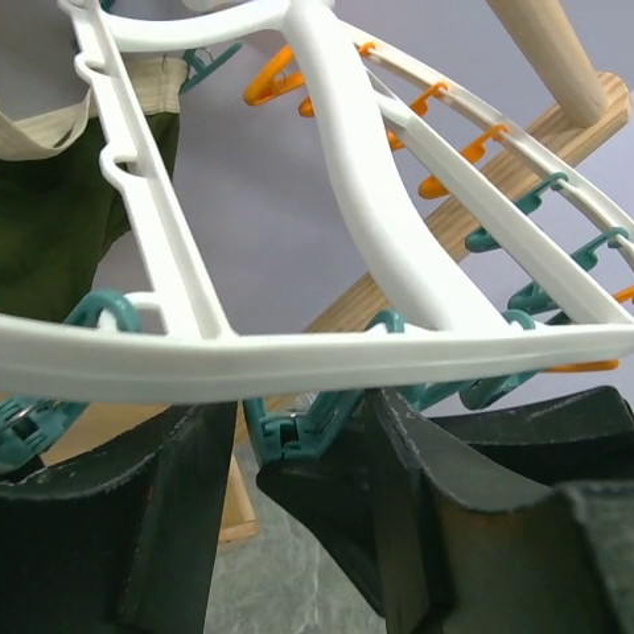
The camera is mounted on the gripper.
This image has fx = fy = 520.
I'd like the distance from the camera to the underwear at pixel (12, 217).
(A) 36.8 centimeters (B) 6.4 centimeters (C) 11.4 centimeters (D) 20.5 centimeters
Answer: A
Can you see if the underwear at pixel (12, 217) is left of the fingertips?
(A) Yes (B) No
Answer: A
